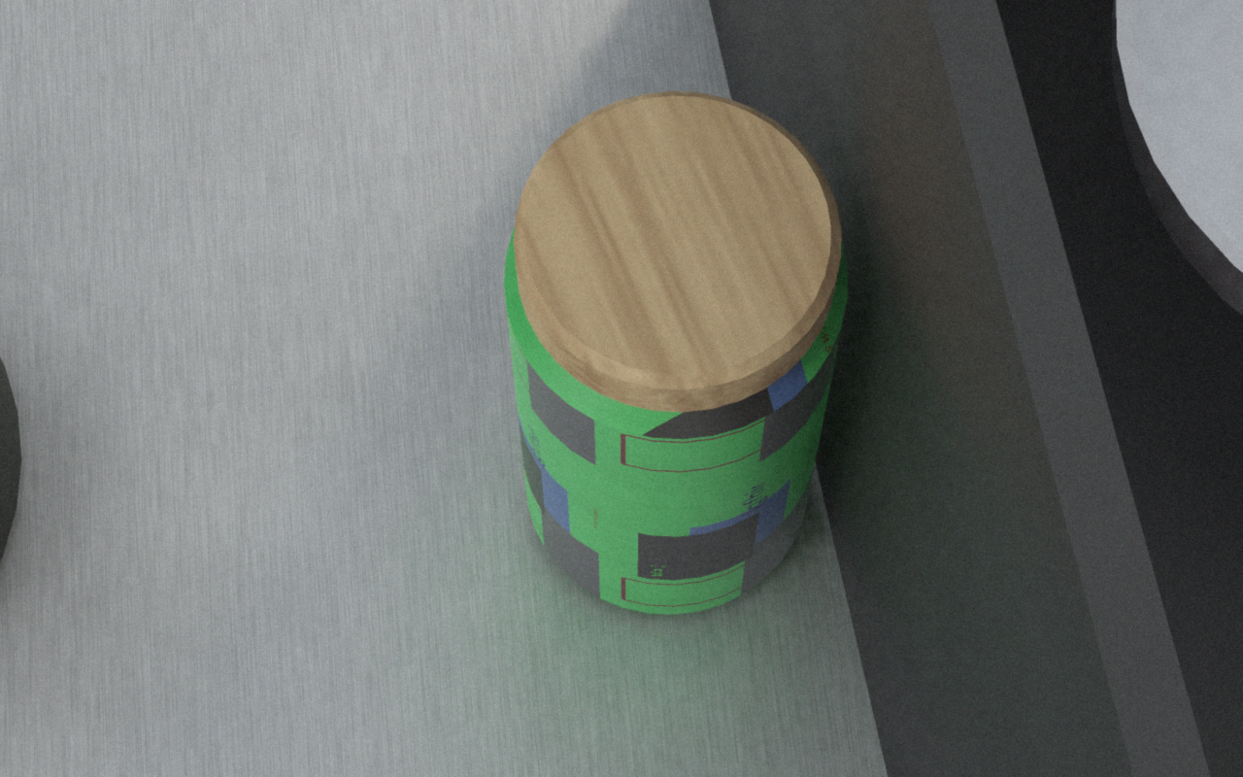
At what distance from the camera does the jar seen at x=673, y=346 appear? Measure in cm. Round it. That's 45 cm.
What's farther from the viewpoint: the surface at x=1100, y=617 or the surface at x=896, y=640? Looks like the surface at x=896, y=640.
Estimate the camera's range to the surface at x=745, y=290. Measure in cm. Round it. Somewhere near 46 cm.
